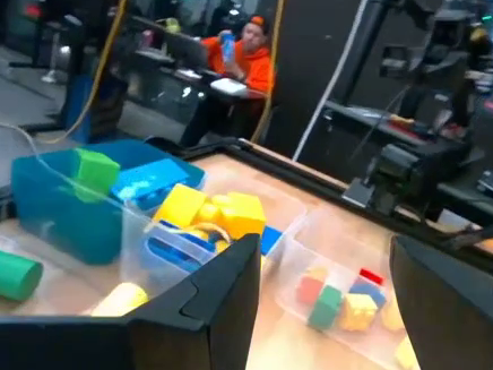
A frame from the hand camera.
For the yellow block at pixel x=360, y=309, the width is 33mm.
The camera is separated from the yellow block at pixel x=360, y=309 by 357mm.
